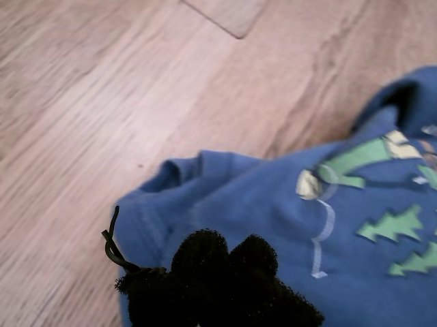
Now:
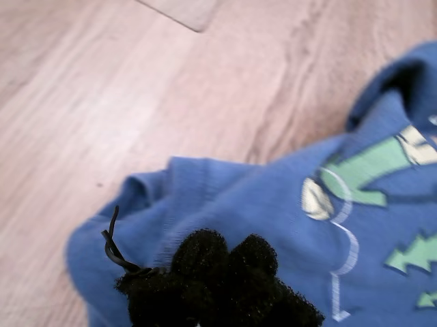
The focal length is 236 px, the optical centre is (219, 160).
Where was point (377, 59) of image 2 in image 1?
[393, 73]
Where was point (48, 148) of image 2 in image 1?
[103, 128]
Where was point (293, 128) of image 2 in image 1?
[310, 130]
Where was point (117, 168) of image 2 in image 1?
[157, 151]
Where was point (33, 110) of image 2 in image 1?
[91, 95]
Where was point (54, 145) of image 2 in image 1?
[108, 126]
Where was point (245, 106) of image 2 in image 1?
[269, 107]
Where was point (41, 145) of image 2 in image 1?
[98, 126]
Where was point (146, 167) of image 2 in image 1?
[181, 152]
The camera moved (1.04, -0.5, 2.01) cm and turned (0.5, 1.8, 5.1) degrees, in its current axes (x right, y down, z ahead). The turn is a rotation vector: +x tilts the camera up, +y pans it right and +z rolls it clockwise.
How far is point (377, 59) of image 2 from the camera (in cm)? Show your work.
Match in image 1: (393, 73)
Lens distortion: small
Without the rotation = (393, 73) rotated by (-0.5, -1.8, -5.1) degrees = (373, 63)
Parallax in x = 373 - 377 = -4 px, too small to triangulate
Depth by eye ≈ 21.0 cm
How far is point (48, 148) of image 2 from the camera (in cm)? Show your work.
Match in image 1: (103, 128)
Lens distortion: small
Without the rotation = (103, 128) rotated by (-0.5, -1.8, -5.1) degrees = (91, 141)
Parallax in x = 91 - 48 = 43 px
Pixels from centre = 91 - 219 = -128 px
Depth = (focal length · move right - pixels from centre · move ahead) / parallax = (236 · 1.04 - (-128) · 2.01) / 43 = (245.44 - (-257.28)) / 43 = 502.72 / 43 = 11.7 cm
